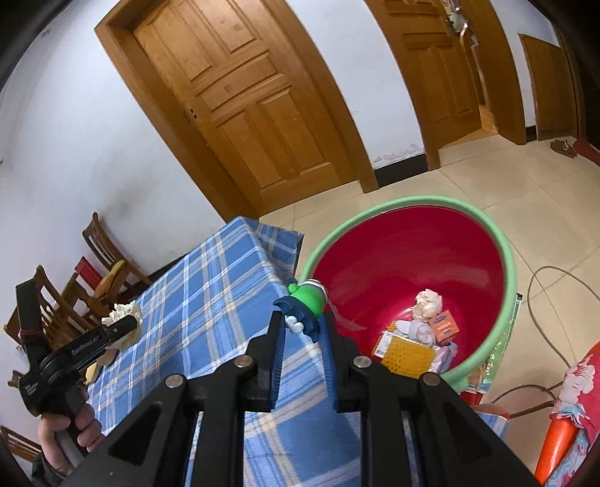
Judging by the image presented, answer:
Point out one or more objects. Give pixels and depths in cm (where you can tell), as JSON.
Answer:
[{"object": "crumpled wad", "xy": [428, 304], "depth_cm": 36.2}, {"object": "green toy", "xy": [306, 305], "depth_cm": 12.2}, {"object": "cable", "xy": [530, 302]}]

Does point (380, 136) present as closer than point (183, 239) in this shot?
Yes

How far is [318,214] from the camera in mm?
1384

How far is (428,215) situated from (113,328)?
15.88 inches

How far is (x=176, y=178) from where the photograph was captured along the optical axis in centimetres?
121.6

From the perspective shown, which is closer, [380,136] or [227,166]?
[380,136]

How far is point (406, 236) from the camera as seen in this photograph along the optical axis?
0.314m

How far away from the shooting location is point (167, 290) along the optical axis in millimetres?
396

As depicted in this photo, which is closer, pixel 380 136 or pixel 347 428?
pixel 347 428

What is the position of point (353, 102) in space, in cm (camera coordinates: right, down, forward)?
(26.9, -80.4, 94.5)

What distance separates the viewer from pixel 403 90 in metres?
0.865

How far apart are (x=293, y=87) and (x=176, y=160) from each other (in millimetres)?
811

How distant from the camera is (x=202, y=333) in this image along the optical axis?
0.262m

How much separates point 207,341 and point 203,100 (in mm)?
1483

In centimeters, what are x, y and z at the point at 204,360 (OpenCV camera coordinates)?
(-11.1, 11.4, 23.0)

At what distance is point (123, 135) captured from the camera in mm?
964

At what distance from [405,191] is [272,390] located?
4.306ft

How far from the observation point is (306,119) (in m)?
1.202
